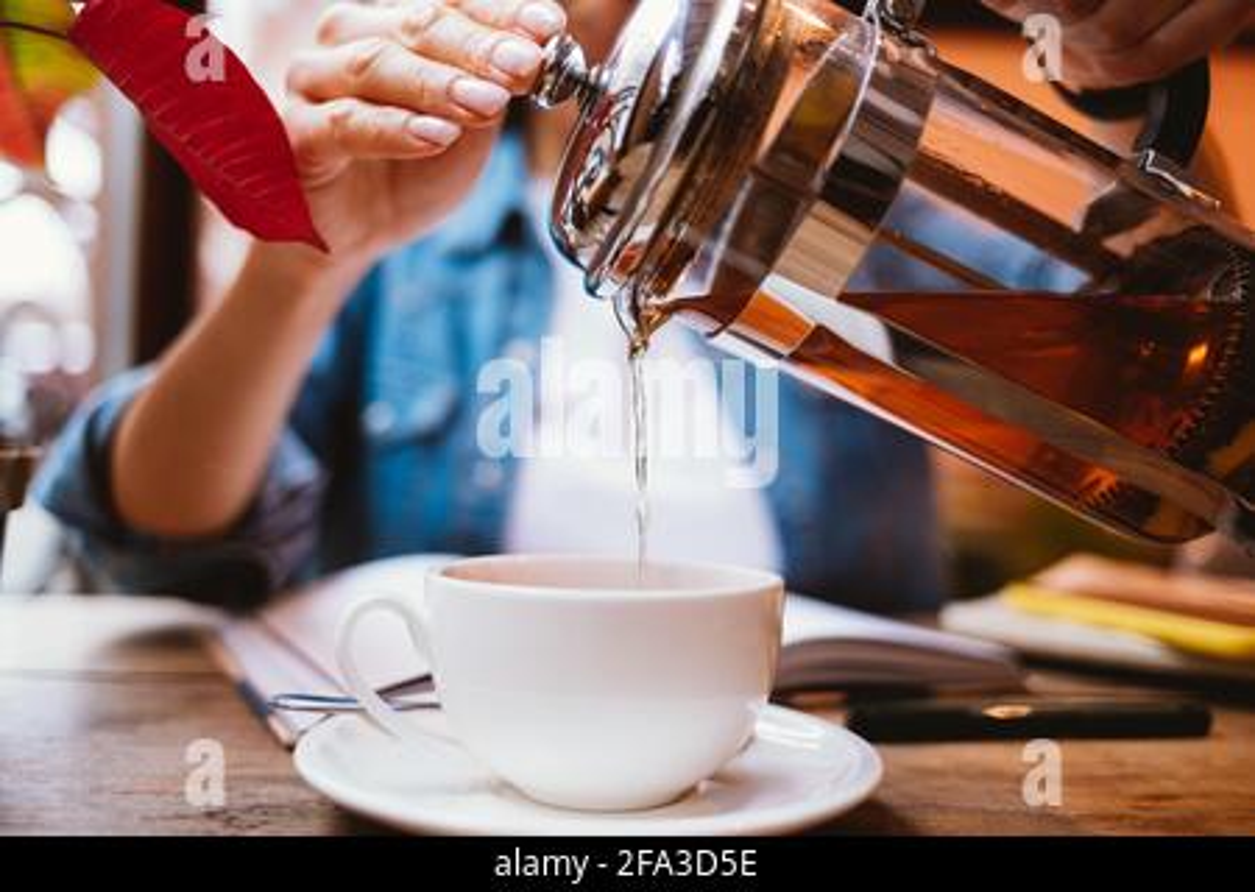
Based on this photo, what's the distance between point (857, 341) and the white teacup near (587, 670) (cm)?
roughly 11.3 cm
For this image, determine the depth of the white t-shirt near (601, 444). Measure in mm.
I'd say 1048 mm.
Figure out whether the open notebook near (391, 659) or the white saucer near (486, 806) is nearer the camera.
Closer: the white saucer
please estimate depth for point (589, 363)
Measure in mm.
Looks like 1086 mm.
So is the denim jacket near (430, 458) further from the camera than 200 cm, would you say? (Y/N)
N
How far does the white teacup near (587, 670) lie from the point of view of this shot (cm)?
That's 51.6 cm.
